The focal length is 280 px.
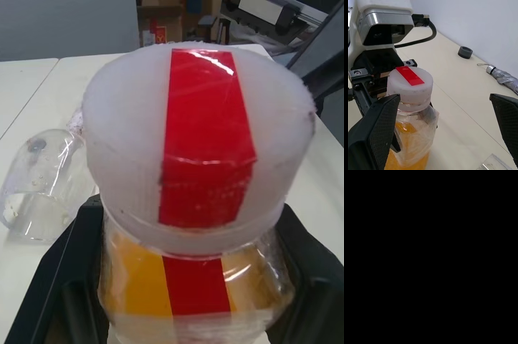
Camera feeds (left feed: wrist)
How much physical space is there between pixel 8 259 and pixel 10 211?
3.8 centimetres

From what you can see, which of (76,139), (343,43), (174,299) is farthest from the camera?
(76,139)

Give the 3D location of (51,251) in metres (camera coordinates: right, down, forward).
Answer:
(-0.028, 0.019, 0.064)

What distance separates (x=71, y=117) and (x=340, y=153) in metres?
0.328

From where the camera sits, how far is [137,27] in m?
0.661

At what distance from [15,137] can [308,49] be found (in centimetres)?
35.5

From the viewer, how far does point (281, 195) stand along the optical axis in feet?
0.210

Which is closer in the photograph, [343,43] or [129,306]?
[129,306]

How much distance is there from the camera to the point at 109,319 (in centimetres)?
6.4

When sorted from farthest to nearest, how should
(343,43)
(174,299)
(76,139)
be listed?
1. (76,139)
2. (343,43)
3. (174,299)

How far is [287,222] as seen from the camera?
0.239ft

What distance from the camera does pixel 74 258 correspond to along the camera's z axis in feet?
0.201

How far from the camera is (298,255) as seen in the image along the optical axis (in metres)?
0.064

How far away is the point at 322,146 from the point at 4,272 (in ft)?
1.064

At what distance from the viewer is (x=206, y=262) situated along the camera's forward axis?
61mm

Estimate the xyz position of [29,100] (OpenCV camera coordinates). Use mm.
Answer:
(-224, -113, 430)

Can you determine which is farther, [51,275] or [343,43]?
[343,43]

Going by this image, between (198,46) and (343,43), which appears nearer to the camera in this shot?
(198,46)

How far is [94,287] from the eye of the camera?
2.36 inches

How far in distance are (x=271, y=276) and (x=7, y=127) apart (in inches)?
15.88

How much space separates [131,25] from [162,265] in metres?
0.703

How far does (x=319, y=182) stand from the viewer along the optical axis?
10.69 inches

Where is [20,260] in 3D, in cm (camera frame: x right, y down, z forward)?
(-12.0, 7.0, 21.5)
